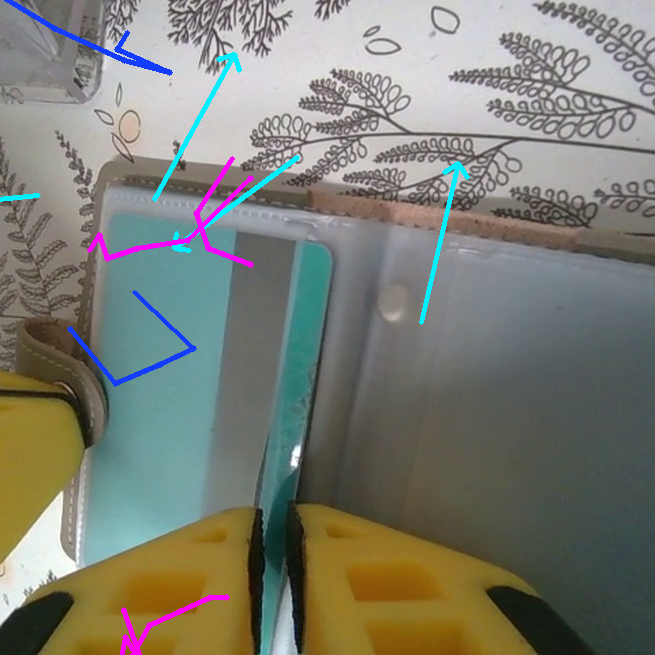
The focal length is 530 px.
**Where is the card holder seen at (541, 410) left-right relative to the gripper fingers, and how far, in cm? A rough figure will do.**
3 cm to the right

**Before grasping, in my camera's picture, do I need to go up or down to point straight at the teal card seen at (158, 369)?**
up

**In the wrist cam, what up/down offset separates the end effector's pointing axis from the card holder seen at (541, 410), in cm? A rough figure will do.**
3 cm up

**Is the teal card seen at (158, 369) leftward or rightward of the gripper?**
left

